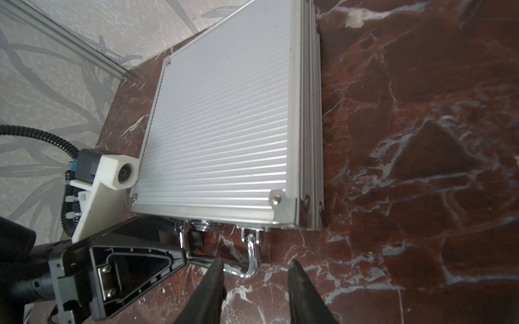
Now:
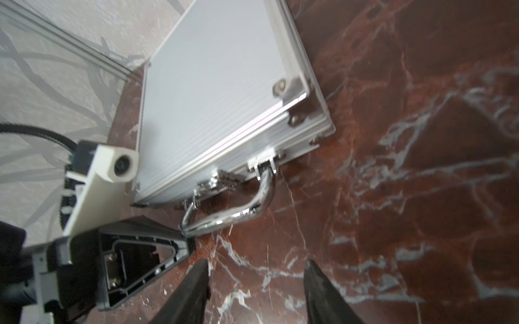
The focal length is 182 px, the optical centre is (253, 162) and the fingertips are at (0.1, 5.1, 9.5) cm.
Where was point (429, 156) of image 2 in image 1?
[410, 169]
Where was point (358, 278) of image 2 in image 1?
[350, 271]
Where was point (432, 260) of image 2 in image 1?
[411, 255]
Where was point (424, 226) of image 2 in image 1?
[405, 227]
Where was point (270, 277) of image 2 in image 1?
[271, 272]
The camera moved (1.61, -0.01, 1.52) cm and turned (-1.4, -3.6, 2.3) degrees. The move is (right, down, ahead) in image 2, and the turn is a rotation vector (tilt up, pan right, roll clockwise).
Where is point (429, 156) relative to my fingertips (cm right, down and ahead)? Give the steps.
Match in image 1: (410, 169)
Lens distortion: small
With the camera's turn undone = (410, 169) rotated by (1.4, 3.6, -2.3) degrees = (431, 158)
Disparity in x = 431 - 429 = 2 px, too small to triangulate
Estimated depth ~ 10.8 cm
Right of the camera = (x - centre x) * depth / focal length = (429 - 253) * 10.8 / 182 = 10.4 cm
Down from the camera = (y - centre y) * depth / focal length = (156 - 162) * 10.8 / 182 = -0.4 cm
Offset = (right, down, depth) - fingertips = (10.4, -0.4, 10.8) - (0.1, 5.1, 9.5) = (10.3, -5.5, 1.3) cm
Between the fingers? no
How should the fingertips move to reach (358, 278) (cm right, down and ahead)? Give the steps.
Match in image 1: (350, 271)
Lens distortion: small
With the camera's turn undone = (350, 271) rotated by (1.4, 3.6, -2.3) degrees = (368, 265)
Disparity in y = 265 - 278 = -13 px
Pixels from centre = 265 - 162 = 103 px
Depth = (focal length * move down - pixels from centre * move ahead) / disparity = (182 * (-0.01) - 103 * 1.52) / (-13) = (-1.82 - 156.56) / (-13) = -158.38 / (-13) = 12.2 cm
Right of the camera ~ 7.0 cm
Down from the camera ~ 7.3 cm
Offset = (right, down, depth) - fingertips = (7.0, 7.3, 12.2) - (0.1, 5.1, 9.5) = (6.9, 2.2, 2.7) cm
Between the fingers? no
